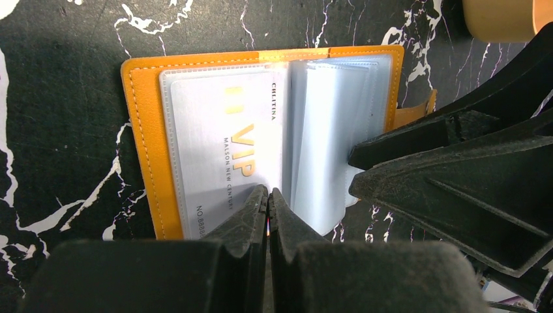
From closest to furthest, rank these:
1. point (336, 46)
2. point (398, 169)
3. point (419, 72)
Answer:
point (398, 169), point (336, 46), point (419, 72)

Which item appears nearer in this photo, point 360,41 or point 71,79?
point 71,79

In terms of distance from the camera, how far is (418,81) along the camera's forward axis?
20.0 centimetres

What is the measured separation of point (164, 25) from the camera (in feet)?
0.361

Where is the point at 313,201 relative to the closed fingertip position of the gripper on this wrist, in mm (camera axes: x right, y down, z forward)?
(27, 7, 12)

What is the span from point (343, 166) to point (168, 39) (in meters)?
0.117

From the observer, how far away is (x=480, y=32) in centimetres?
19.8

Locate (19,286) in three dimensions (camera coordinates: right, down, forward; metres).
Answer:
(-0.101, 0.051, 0.111)

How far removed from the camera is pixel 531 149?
0.105 meters

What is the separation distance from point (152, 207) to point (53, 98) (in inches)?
2.17

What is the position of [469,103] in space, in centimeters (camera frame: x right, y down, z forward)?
(10.5, -3.0, 14.8)

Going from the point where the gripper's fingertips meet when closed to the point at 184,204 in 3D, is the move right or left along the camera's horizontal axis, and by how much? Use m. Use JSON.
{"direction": "left", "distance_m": 0.037}

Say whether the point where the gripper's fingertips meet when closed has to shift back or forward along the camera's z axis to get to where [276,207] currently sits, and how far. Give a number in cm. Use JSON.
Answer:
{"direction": "back", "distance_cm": 3.7}

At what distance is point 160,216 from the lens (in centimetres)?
12.6

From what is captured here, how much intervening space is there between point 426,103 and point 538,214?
10.3cm

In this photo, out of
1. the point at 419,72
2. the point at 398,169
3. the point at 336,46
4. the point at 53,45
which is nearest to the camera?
the point at 53,45

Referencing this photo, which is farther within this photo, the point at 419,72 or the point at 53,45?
the point at 419,72

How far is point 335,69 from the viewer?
0.142 meters

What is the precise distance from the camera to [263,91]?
5.16 inches

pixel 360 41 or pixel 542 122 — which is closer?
pixel 542 122

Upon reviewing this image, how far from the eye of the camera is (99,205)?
0.117m

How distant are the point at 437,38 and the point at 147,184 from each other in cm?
21.0

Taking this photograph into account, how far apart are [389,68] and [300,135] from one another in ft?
0.244

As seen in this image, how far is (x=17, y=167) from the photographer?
0.327 feet

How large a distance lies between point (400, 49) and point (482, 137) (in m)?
0.080

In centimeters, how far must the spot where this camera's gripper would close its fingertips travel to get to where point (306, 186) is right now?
2.4

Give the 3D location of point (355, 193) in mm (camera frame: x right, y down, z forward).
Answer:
(43, 17, 144)
